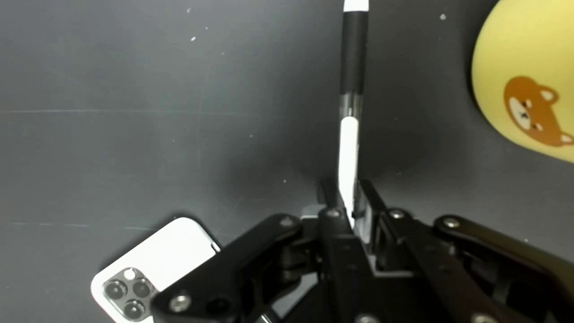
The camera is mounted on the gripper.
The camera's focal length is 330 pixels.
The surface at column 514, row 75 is 0.043 meters above the work surface.
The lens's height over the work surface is 0.171 meters.
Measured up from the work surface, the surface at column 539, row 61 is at 0.055 meters.
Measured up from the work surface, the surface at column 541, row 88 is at 0.057 meters.
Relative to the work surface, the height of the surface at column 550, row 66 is 0.060 meters.
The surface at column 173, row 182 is 0.000 meters above the work surface.
